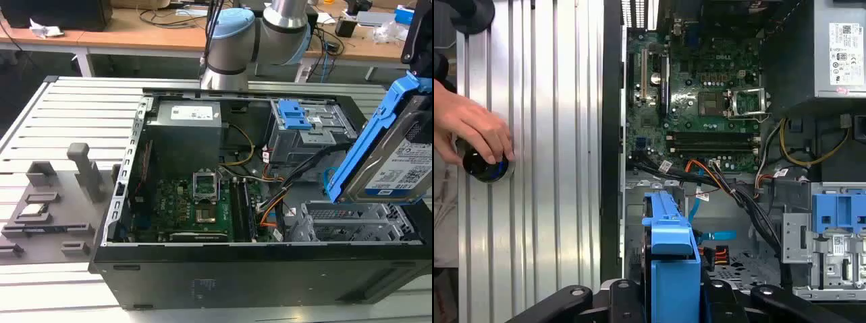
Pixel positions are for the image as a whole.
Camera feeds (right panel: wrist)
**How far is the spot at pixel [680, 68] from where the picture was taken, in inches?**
18.6in

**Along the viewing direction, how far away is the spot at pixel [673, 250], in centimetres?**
11.0cm

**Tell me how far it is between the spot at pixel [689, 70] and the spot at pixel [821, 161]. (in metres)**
0.280m

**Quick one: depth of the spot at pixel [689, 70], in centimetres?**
47.2cm

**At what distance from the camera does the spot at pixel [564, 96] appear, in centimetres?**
48.5cm

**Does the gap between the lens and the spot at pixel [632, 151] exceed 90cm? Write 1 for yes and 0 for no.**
0

